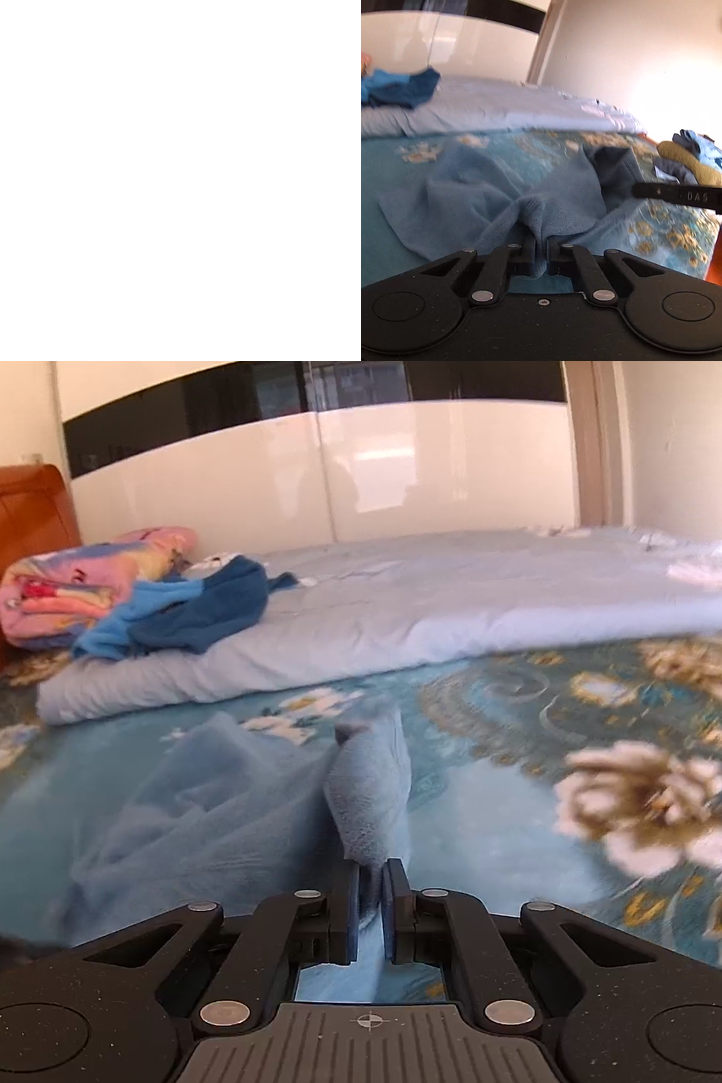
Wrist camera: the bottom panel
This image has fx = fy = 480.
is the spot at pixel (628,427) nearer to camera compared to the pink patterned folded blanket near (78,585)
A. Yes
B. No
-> B. No
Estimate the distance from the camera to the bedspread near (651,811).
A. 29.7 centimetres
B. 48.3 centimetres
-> A. 29.7 centimetres
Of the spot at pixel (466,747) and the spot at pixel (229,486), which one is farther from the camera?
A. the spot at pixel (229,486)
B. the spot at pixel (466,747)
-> A. the spot at pixel (229,486)
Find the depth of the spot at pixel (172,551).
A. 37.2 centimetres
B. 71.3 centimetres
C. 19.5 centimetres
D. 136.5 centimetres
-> D. 136.5 centimetres
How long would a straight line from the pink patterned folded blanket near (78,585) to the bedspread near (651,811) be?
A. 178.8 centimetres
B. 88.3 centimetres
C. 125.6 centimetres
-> C. 125.6 centimetres
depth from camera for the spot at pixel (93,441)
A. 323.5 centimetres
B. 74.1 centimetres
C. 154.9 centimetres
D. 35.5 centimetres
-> C. 154.9 centimetres
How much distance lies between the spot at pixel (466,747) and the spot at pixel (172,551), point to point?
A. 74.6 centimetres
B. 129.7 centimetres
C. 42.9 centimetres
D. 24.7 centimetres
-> B. 129.7 centimetres
